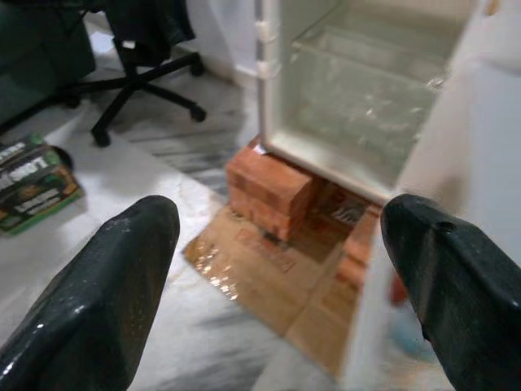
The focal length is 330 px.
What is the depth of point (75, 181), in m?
1.041
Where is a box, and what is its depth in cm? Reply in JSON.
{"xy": [32, 183], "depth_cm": 94.2}
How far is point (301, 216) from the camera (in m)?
0.917
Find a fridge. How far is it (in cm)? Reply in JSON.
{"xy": [366, 106], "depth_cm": 70.2}
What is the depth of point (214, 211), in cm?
101.1
